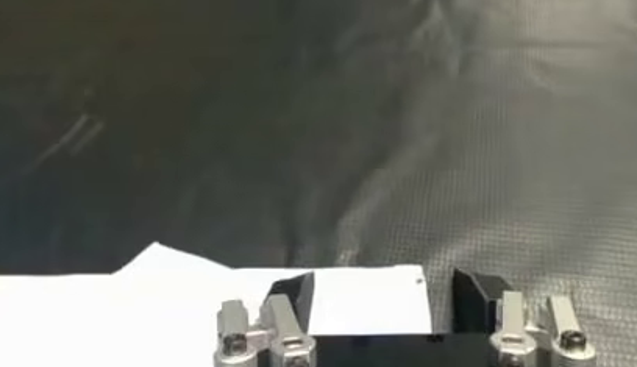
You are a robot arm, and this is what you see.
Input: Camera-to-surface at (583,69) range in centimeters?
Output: about 30 centimeters
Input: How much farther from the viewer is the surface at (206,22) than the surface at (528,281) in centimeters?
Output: about 21 centimeters
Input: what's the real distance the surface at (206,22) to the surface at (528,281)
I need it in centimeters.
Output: about 33 centimeters
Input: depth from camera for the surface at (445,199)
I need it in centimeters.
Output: about 26 centimeters
